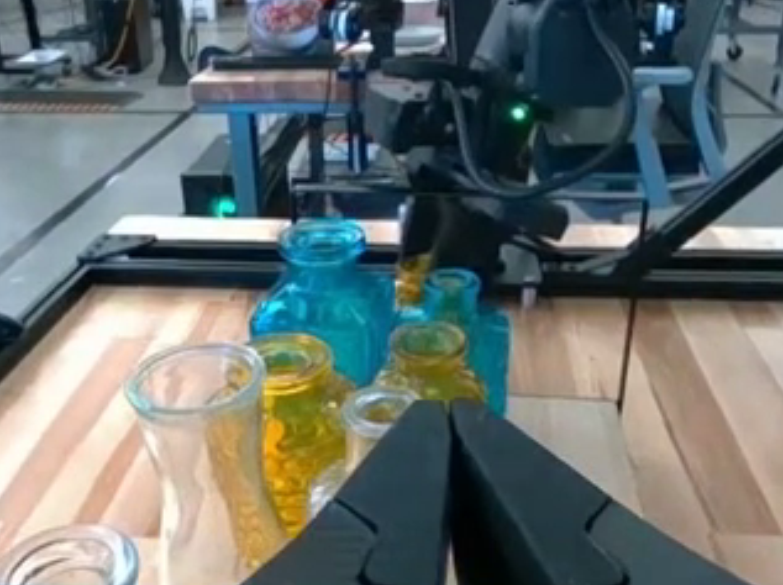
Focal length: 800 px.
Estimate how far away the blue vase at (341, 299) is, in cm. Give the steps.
Real size ≈ 6.1 cm
Opposite edges: (281, 279), (389, 316)
Size in the image = √((389 − 281)² + (316 − 279)²) = 114 px
Distance from the camera = focal length × real size / size in the image = 800 × 6.1 / 114 = 42.8 cm
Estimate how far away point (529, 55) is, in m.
0.442
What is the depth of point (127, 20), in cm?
551.4
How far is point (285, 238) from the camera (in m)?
0.432
